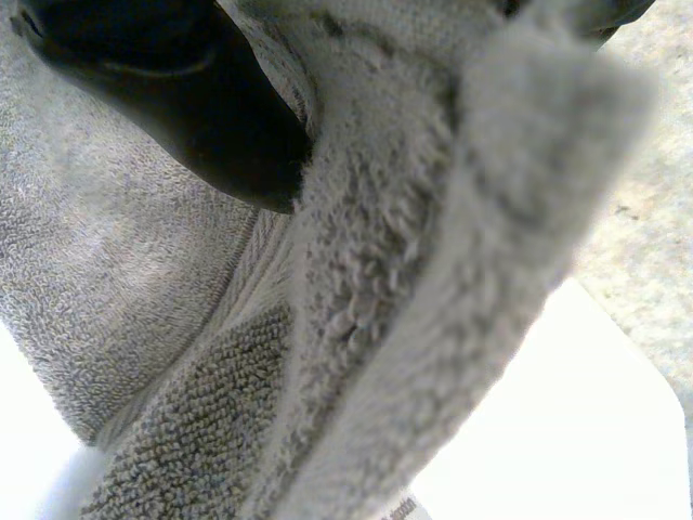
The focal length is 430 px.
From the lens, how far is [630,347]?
572 millimetres

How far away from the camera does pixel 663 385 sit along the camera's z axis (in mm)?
556

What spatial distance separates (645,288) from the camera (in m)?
0.554

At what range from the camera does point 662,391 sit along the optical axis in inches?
21.54

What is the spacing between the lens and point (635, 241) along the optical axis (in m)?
0.549

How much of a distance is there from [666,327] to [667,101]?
284mm

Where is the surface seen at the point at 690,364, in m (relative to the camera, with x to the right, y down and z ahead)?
(0.449, 0.140, 0.545)

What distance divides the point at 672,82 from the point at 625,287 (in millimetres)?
255

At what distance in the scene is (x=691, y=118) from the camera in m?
0.487

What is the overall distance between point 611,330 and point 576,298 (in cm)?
6.8

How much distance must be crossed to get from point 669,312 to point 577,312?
0.118 meters

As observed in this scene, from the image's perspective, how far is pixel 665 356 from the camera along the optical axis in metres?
0.560

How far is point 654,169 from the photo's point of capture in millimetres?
518

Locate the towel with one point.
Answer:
(432,261)

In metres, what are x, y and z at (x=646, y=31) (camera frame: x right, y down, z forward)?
(0.353, -0.261, 0.491)
